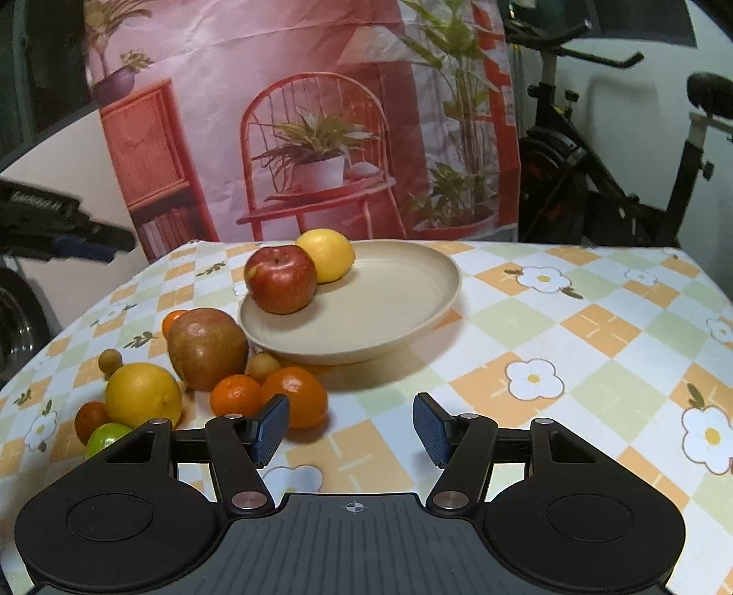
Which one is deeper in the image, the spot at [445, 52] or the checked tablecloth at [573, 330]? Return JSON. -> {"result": "spot at [445, 52]"}
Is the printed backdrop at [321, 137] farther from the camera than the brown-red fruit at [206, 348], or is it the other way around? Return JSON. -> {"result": "printed backdrop"}
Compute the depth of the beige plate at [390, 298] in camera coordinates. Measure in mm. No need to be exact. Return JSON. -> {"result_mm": 311}
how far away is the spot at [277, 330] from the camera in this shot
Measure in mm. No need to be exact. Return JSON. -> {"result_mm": 299}
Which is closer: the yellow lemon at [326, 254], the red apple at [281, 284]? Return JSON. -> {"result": "red apple"}
